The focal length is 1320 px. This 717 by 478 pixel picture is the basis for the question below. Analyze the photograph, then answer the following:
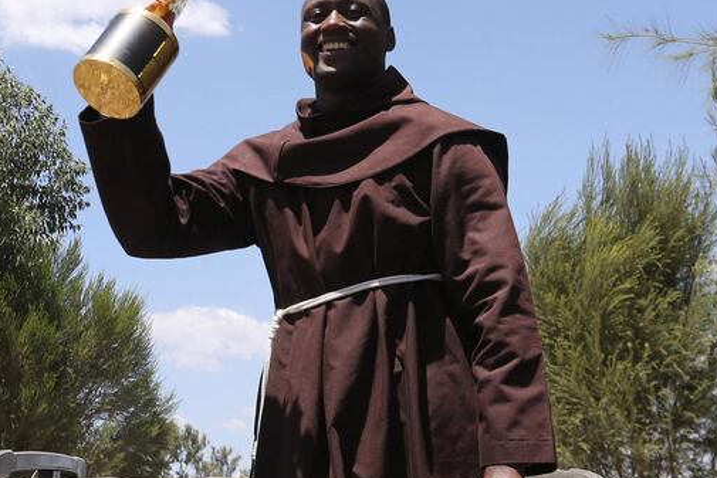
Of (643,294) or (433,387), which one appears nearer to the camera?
(433,387)

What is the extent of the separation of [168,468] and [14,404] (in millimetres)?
6231

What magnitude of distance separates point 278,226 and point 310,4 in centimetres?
50

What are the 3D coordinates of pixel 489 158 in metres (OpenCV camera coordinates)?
(0.26, -0.16, 2.67)

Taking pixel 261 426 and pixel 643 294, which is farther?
pixel 643 294

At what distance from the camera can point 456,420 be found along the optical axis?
2484 millimetres

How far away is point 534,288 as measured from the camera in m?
19.8

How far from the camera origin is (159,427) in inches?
1070

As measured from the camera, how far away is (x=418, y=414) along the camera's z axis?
249 cm

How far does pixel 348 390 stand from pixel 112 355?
2358 centimetres

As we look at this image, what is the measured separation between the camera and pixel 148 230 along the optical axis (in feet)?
9.17

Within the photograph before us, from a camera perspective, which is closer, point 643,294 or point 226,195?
point 226,195

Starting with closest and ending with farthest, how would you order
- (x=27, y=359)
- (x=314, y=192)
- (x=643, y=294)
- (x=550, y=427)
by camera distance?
(x=550, y=427), (x=314, y=192), (x=643, y=294), (x=27, y=359)

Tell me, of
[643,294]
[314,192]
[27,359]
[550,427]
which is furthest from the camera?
[27,359]

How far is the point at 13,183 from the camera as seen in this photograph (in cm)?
2270

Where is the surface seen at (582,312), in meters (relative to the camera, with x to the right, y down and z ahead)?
(3.29, 1.08, 19.42)

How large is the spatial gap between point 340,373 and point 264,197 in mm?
467

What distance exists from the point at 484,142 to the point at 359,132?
0.26 m

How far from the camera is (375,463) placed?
2.48 metres

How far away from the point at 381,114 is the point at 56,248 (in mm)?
22032

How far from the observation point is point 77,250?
83.7ft

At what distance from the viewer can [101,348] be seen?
83.4 ft

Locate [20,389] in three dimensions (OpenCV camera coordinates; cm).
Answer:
(-601, 268, 2325)
